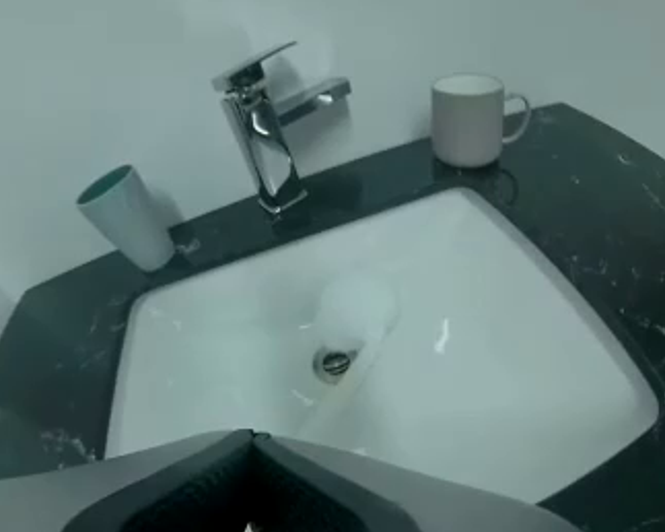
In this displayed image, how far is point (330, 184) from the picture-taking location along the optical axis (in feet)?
1.416

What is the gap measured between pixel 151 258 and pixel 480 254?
15.16 inches

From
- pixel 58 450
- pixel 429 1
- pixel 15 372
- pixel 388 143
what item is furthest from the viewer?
pixel 388 143

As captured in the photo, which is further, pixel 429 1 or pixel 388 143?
pixel 388 143

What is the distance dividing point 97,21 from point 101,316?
365 millimetres

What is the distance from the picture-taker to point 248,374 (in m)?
0.258

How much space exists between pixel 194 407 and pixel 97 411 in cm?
11.0

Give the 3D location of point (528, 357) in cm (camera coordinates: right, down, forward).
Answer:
(15.4, 6.8, 22.9)

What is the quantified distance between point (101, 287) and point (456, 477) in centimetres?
45.2

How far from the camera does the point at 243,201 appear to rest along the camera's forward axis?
1.450 ft

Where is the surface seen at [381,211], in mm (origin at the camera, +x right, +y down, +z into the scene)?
(60, -65, 381)

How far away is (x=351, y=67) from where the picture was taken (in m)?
0.386

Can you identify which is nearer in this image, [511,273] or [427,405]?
[427,405]

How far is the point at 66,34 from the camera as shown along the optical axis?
0.750 feet

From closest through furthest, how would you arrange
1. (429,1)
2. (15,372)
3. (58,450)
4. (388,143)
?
(58,450) → (15,372) → (429,1) → (388,143)

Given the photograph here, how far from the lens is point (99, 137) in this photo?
1.060 feet

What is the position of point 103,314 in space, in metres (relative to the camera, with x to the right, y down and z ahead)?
(-0.283, 0.062, 0.319)

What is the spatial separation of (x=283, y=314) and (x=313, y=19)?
35.3 cm

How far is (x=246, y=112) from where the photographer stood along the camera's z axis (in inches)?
12.24

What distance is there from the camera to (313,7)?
320 millimetres

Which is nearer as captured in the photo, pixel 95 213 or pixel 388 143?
pixel 95 213

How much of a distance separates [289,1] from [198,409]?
0.451 m

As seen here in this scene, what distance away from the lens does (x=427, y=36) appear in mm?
386
